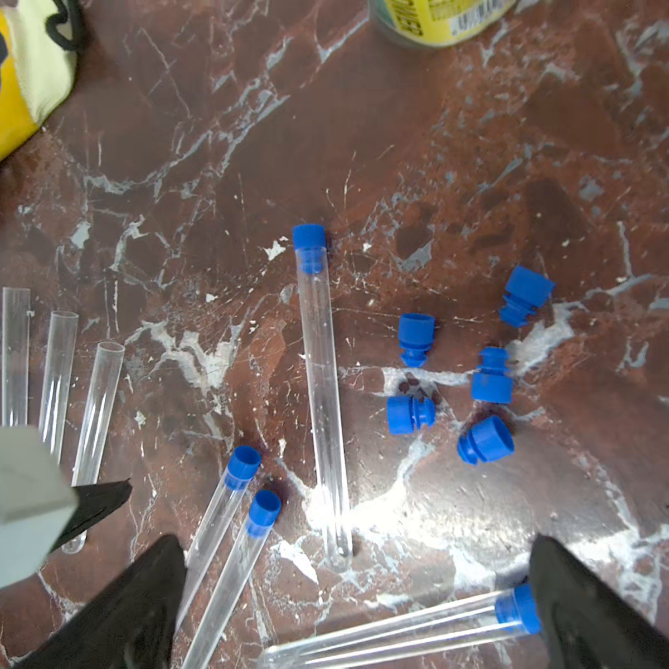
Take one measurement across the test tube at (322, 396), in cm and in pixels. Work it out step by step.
Actual size ≈ 16.5 cm
Endpoints: (308, 224), (338, 570)
Size in the image = √((338 - 308)² + (570 - 224)²) = 347 px
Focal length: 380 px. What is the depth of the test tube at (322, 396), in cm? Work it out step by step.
Depth = focal length × actual size / size in the image = 380 × 16.5 / 347 = 18.1 cm
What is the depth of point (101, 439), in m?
0.260
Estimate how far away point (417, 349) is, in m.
0.162
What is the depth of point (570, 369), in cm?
15.2
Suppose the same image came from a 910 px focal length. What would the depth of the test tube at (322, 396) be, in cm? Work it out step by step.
Depth = focal length × actual size / size in the image = 910 × 16.5 / 347 = 43.3 cm
